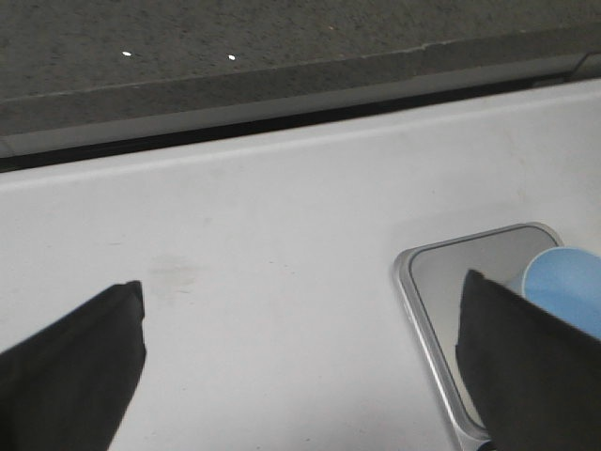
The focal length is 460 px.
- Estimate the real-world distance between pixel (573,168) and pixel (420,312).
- 0.248 meters
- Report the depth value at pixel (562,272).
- 0.306 meters
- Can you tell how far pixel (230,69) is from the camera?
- 0.377 meters
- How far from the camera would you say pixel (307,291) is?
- 0.395 meters
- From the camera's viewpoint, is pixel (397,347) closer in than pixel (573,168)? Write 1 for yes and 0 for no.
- 1
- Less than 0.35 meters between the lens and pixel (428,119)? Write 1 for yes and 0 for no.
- 0
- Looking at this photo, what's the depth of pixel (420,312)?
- 0.361 meters
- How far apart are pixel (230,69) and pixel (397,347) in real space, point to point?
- 0.264 meters
